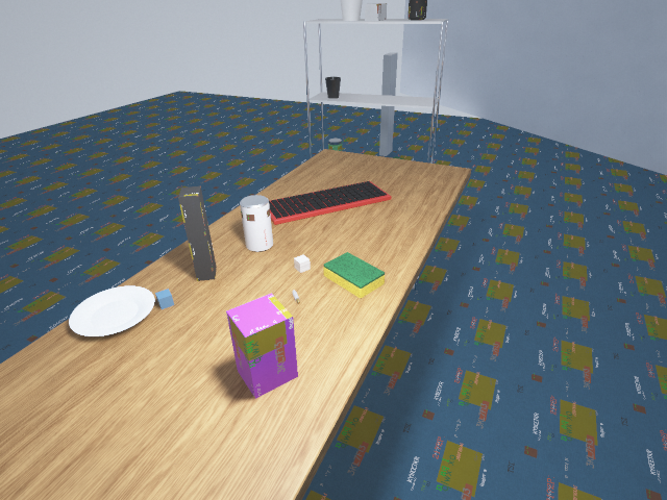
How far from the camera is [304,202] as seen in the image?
1.198 meters

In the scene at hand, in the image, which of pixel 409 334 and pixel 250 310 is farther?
pixel 409 334

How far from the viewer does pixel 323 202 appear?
120.3 centimetres

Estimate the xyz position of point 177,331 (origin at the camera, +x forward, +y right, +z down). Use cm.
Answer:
(77.3, -28.5, 15.0)

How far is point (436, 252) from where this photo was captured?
2340 mm

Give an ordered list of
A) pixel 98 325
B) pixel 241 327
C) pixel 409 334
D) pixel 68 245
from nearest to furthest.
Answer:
pixel 241 327 < pixel 98 325 < pixel 409 334 < pixel 68 245

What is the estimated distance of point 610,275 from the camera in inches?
83.74

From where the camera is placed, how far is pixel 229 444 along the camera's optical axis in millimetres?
578

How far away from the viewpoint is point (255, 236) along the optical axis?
3.210 feet

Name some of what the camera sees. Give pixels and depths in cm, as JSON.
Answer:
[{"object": "plate", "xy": [112, 310], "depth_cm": 82.1}, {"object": "box", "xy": [264, 344], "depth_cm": 60.2}, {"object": "sponge", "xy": [353, 274], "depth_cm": 86.5}]

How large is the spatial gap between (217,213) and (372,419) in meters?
1.838

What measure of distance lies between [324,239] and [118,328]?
497mm

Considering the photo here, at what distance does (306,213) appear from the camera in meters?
1.148

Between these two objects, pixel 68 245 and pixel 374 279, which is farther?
pixel 68 245

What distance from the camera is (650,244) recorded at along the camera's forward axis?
7.799ft

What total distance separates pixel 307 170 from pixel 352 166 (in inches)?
6.30

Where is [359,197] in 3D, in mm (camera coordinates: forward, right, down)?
(1225, 74, -153)

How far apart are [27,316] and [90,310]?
4.806 feet
